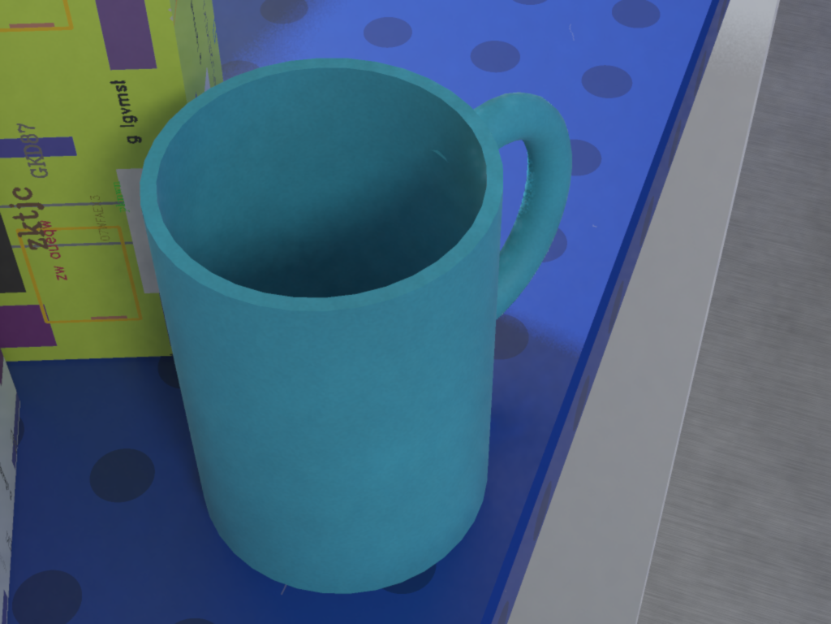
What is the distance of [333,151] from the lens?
0.969 ft

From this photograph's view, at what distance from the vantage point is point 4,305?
0.335m

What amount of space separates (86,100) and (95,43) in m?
0.015

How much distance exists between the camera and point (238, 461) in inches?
11.04

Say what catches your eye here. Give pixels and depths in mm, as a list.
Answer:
- mug (365, 381): 253 mm

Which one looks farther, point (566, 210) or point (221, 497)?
point (566, 210)

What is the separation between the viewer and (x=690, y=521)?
1230 millimetres

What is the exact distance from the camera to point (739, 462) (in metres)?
1.270

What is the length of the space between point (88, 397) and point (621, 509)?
2.073 feet

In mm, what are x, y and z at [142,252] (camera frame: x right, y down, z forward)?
(-62, -14, 323)

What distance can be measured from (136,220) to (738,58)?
0.395m

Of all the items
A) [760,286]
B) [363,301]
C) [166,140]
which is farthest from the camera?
[760,286]

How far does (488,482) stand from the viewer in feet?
1.074

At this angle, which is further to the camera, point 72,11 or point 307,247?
point 307,247

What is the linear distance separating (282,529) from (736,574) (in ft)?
3.175

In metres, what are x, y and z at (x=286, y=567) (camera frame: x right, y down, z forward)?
(-0.028, 0.055, 0.304)

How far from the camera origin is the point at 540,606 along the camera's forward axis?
41.62 inches

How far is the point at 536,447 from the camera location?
334 millimetres
